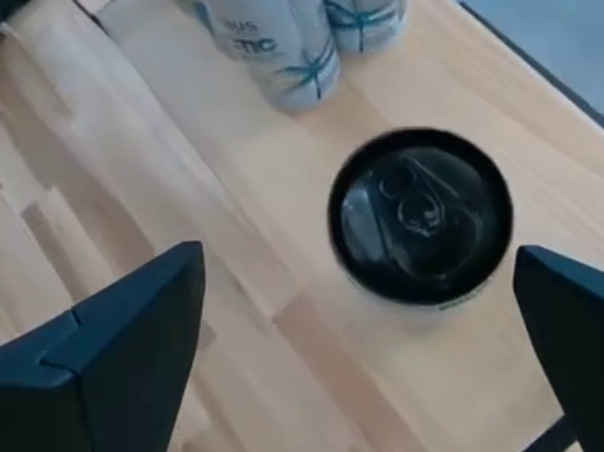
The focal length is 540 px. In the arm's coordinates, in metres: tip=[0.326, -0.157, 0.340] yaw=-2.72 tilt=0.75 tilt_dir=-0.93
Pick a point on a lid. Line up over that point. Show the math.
Lid: pixel (420, 211)
Spot straight below the gripper: (392, 294)
Offset right in the image ≈ 0.009 m
Offset up in the image ≈ 0.023 m
Image right, in the arm's axes = (cos(yaw), sin(yaw)) = (cos(-2.72), sin(-2.72)) = (-0.912, -0.409)
Image up, in the arm's axes = (-sin(yaw), cos(yaw)) = (0.409, -0.912)
Move = offset right × image right + offset up × image up = 0.009 × (-0.912, -0.409) + 0.023 × (0.409, -0.912) = (0.001, -0.025) m
Goal = tip + move = (0.326, -0.157) + (0.001, -0.025) = (0.327, -0.182) m
Distance to move = √(0.001² + (-0.025)²) = 0.025 m
Lined up before the move (within 0.02 m)? 0.025 ≥ 0.02, so no
